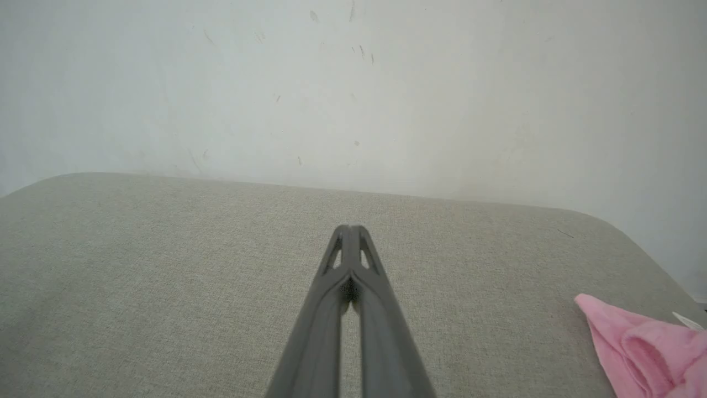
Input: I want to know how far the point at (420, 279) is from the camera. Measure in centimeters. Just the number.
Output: 27.9
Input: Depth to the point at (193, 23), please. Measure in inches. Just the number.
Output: 18.5
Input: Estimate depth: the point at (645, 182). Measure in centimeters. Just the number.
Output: 48.0
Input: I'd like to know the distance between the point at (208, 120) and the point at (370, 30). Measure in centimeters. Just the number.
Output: 37.9
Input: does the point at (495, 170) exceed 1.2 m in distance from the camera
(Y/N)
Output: N.
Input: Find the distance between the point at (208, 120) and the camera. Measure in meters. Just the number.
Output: 0.574
